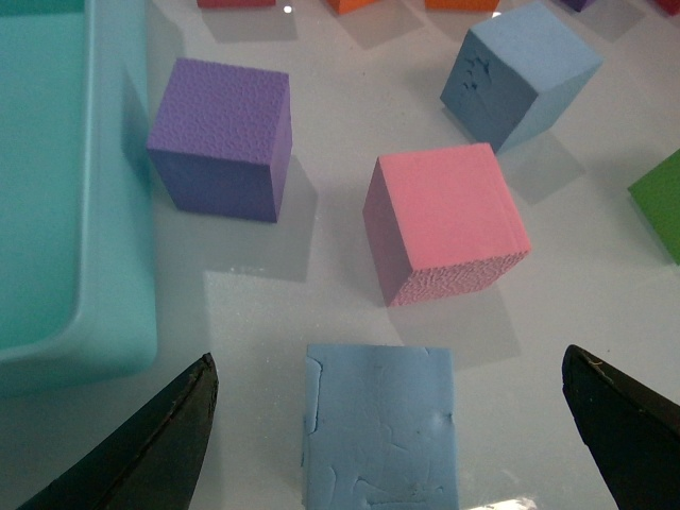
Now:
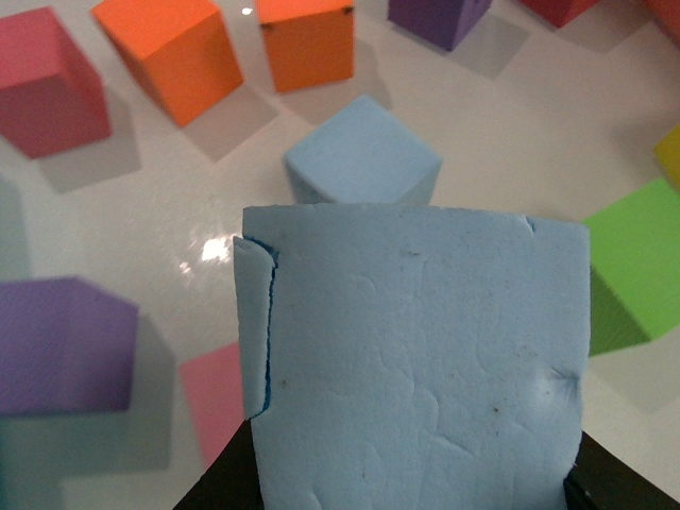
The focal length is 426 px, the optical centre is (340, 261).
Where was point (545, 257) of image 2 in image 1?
moved
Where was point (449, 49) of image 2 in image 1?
[578, 10]
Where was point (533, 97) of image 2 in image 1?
[644, 64]
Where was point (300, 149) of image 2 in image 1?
[484, 26]
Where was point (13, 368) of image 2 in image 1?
[232, 126]
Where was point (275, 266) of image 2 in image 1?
moved
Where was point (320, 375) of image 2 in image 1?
moved
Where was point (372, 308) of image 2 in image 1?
moved
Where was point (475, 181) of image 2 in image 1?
[589, 116]
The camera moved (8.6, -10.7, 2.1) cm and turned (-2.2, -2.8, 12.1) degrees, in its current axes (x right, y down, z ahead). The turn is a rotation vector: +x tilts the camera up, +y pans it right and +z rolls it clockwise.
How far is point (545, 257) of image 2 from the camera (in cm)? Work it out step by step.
Same point in image 1: it moved, so can't triangulate
Estimated depth ~ 6.6 cm
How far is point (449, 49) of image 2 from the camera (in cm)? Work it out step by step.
Same point in image 1: (578, 10)
Lens distortion: small
With the camera's turn undone = (578, 10) rotated by (2.2, 2.8, -12.1) degrees = (549, -69)
Shift in y = -69 - 49 = -118 px
Pixels from centre = -69 - 261 = -330 px
Depth = (focal length * move down - pixels from centre * move ahead) / shift = (426 * (-10.7) - (-330) * 2.1) / (-118) = (-4558.2 - (-693)) / (-118) = -3865.2 / (-118) = 32.8 cm
